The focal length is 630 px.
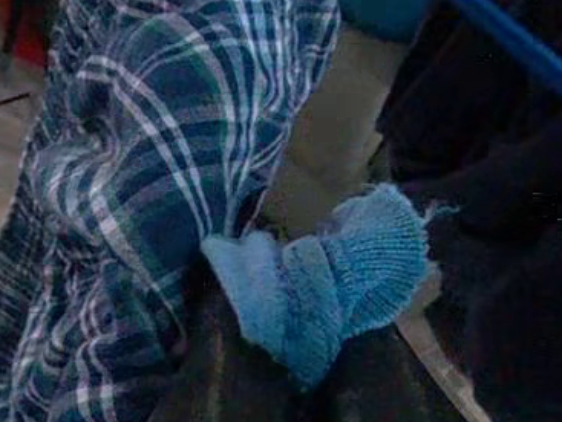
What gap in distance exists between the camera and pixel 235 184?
0.334ft

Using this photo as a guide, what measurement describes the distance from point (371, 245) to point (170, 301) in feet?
0.10

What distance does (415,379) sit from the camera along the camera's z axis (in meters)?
0.07

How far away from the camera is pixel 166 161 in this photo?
98 millimetres

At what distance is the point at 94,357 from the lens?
0.09m

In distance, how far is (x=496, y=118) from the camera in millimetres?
443

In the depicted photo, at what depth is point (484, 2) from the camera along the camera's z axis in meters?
0.30

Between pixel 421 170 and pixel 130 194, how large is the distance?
1.413ft

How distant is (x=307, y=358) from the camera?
2.65 inches

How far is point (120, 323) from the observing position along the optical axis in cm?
8.9

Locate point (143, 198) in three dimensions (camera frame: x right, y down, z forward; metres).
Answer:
(-0.021, -0.002, 0.094)

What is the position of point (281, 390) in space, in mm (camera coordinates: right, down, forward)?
(0, 19, 64)

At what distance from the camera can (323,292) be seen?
70 millimetres

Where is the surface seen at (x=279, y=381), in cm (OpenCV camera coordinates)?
(0.0, 1.8, 6.5)
